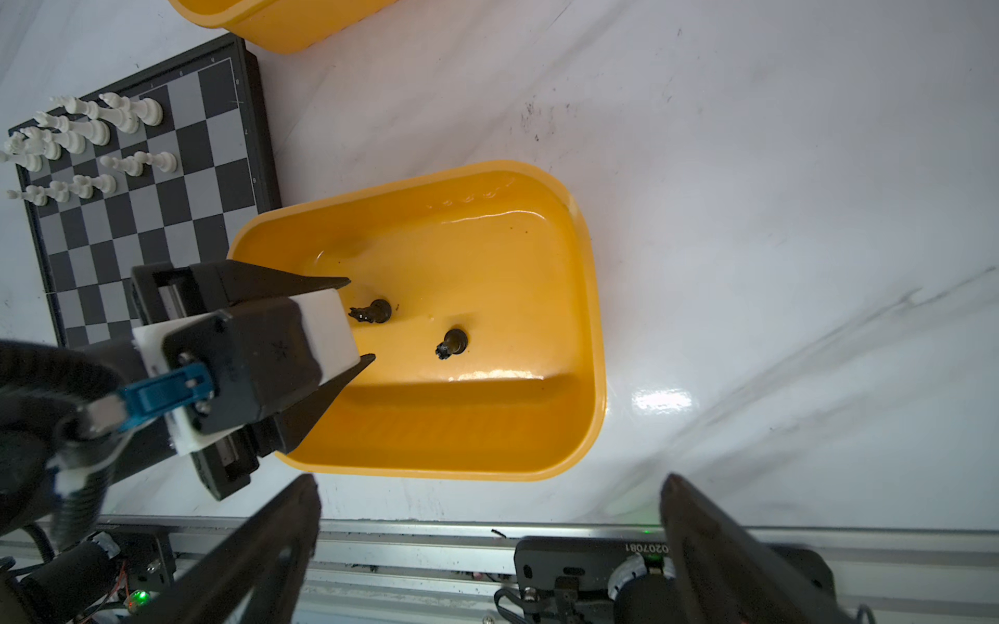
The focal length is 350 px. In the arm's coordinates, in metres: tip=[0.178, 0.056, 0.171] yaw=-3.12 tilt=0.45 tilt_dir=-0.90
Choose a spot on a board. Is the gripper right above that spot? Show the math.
Board: pixel (162, 216)
Where the gripper would land: (546, 346)
Offset right in the image ≈ -0.338 m
Offset up in the image ≈ 0.091 m
Image right, in the arm's axes = (cos(yaw), sin(yaw)) = (cos(-3.12), sin(-3.12)) = (-1.000, -0.022)
Image up, in the arm's axes = (-sin(yaw), cos(yaw)) = (0.022, -1.000)
Move = offset right * image right + offset up * image up = -0.338 * (-1.000, -0.022) + 0.091 * (0.022, -1.000) = (0.340, -0.084) m
New position = tip + move = (0.178, 0.056) + (0.340, -0.084) = (0.518, -0.028) m
Length of the move = sqrt(0.340^2 + (-0.084)^2) = 0.350 m
Lined up (within 0.02 m)? 0.350 >= 0.02, so no
